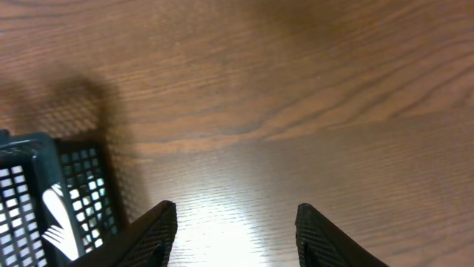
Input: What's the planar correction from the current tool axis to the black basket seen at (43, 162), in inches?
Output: 10.0 in to the left, then 3.7 in down
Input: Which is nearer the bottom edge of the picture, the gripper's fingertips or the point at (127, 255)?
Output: the point at (127, 255)
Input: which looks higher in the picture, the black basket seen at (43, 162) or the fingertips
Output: the black basket seen at (43, 162)
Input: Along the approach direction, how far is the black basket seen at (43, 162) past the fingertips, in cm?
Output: 19.4 cm
